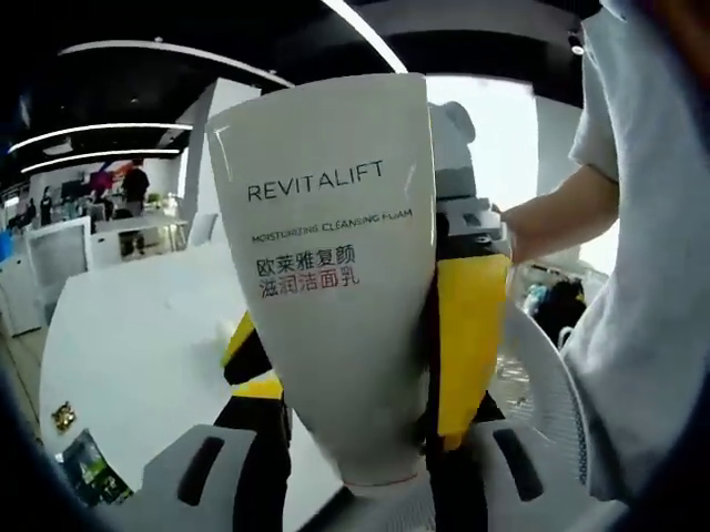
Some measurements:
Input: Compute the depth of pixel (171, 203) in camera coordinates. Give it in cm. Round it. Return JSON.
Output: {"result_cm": 337}
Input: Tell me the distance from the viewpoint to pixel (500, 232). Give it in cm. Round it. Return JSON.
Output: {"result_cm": 9}
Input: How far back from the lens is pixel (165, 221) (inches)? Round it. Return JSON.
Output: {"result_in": 82}
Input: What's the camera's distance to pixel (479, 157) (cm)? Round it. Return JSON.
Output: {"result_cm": 205}
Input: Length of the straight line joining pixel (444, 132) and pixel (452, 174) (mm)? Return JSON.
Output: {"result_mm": 26}
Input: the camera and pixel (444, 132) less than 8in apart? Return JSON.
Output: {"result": true}
